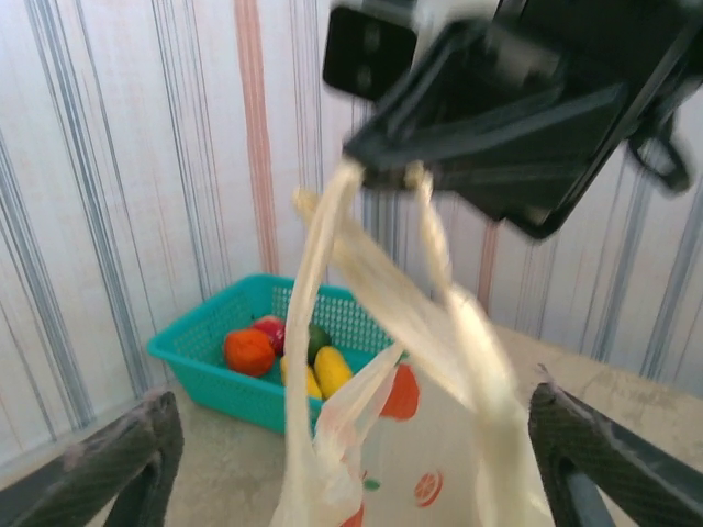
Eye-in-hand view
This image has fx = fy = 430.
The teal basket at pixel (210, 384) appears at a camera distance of 21.5in.
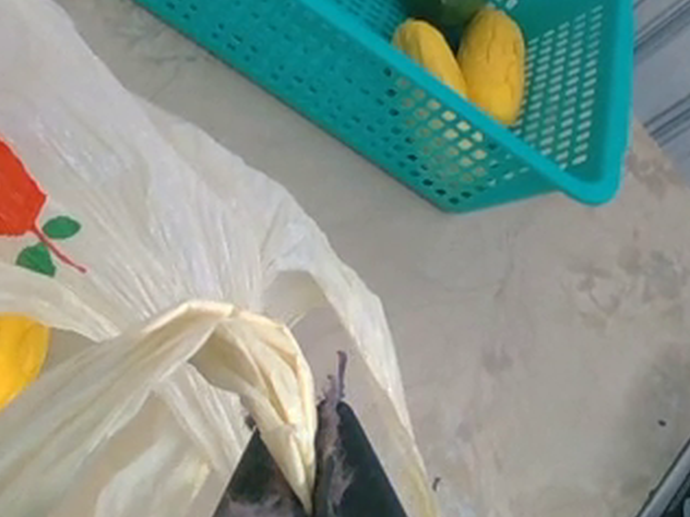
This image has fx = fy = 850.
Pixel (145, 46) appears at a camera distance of 19.0in.
